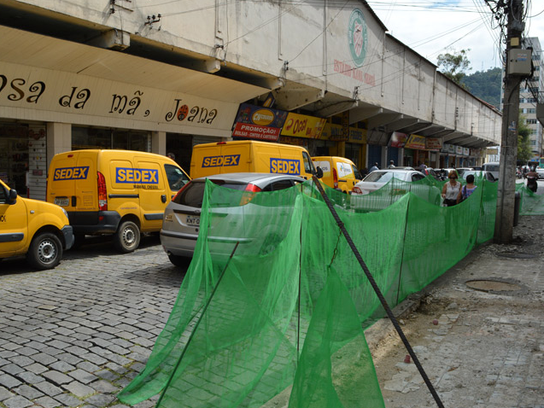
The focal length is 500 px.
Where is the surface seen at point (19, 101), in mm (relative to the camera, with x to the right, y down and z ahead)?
(-6509, -2651, 12679)

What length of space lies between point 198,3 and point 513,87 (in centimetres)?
933

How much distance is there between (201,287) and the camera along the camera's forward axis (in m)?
4.45

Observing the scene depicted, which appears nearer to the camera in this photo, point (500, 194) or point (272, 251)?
point (272, 251)

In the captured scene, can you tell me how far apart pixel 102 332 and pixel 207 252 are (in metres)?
1.46

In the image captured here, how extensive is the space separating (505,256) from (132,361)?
28.6ft

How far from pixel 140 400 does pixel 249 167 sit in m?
8.67

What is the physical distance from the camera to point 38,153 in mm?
14037

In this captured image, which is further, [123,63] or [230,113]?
[230,113]

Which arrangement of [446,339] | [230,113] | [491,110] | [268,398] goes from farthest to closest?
[491,110] > [230,113] > [446,339] > [268,398]

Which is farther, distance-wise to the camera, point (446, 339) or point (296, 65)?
point (296, 65)

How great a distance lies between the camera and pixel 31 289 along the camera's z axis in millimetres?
6673

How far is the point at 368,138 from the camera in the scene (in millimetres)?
32089

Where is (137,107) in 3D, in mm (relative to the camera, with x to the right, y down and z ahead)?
(-4284, -3096, 15862)

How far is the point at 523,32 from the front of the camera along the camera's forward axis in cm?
1165

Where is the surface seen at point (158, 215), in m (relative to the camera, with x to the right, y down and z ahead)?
(-2.37, 0.24, 10.34)

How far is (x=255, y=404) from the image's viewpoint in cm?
347

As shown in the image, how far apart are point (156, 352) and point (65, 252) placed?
6698mm

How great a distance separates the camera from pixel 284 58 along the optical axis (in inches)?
777

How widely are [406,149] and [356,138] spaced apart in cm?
1209

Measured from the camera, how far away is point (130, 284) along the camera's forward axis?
7.07m

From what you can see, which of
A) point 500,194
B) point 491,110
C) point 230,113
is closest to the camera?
point 500,194

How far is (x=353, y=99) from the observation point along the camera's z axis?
82.1 ft
